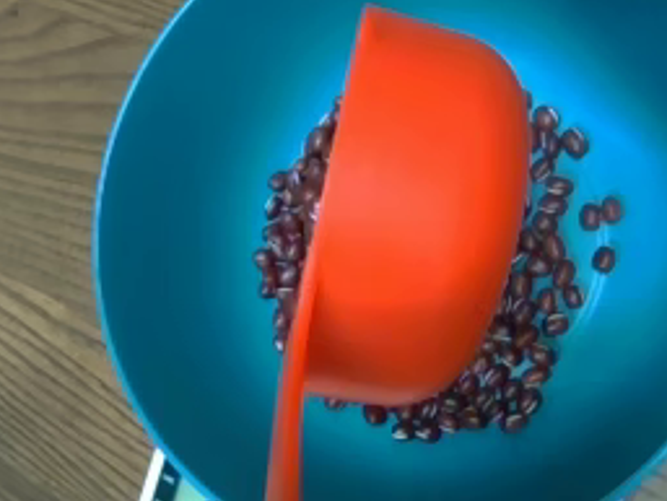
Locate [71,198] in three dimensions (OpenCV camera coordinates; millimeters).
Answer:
(-116, -23, 367)

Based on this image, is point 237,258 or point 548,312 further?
point 237,258

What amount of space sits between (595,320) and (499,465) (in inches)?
1.92

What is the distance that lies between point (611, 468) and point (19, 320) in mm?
270

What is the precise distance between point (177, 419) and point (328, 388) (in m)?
0.111

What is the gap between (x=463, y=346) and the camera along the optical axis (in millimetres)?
122

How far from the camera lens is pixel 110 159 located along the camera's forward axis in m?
0.234

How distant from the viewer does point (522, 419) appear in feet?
0.785

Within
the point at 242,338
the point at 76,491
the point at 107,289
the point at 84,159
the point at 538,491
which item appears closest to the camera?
the point at 538,491

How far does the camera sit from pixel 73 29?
0.382m

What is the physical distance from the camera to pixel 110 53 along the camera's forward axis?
1.221 ft

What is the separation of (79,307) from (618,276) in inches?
8.78

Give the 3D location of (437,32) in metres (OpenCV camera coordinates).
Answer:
(0.015, -0.032, 0.125)

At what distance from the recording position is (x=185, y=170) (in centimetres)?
25.7

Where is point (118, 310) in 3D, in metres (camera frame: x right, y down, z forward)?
(-0.060, 0.016, 0.230)

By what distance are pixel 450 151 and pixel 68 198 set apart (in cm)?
28.7

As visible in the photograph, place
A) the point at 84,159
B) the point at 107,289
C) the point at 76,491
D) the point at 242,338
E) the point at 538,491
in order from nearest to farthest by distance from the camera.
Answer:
the point at 538,491
the point at 107,289
the point at 242,338
the point at 76,491
the point at 84,159

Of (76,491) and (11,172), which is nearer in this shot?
(76,491)

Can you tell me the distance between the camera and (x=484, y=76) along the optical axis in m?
0.121

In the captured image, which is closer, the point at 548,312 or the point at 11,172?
the point at 548,312

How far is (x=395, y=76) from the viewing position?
115 millimetres

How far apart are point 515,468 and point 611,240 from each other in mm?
70

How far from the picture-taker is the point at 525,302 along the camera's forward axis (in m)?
0.242
